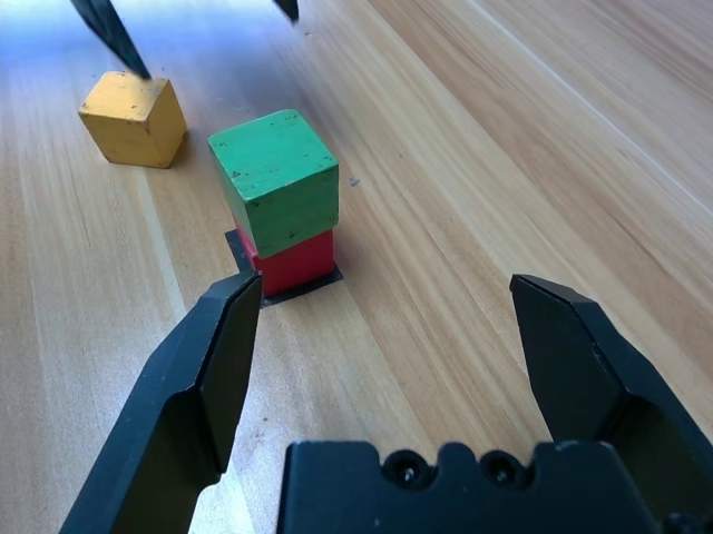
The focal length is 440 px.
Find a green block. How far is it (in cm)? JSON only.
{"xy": [279, 171], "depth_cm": 16.7}
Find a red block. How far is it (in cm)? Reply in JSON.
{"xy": [305, 261], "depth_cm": 21.6}
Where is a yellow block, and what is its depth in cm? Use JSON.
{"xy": [132, 116], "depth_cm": 24.2}
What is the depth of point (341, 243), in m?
0.248
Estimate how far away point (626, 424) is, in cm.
8.0
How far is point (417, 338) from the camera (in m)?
0.218
